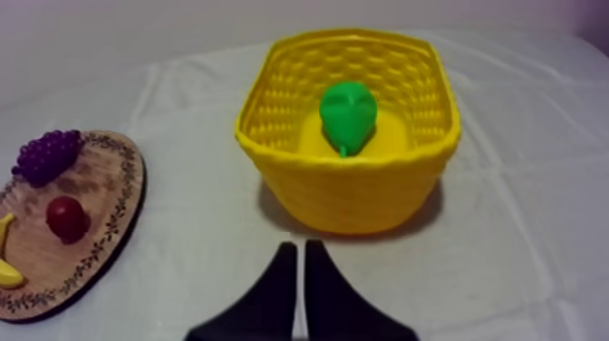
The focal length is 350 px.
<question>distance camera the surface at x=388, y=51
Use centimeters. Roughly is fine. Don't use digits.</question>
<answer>thirty-nine centimetres</answer>
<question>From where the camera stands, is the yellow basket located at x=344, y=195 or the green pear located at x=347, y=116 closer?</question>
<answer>the yellow basket</answer>
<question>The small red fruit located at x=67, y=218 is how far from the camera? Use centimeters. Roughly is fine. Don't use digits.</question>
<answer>thirty-one centimetres</answer>
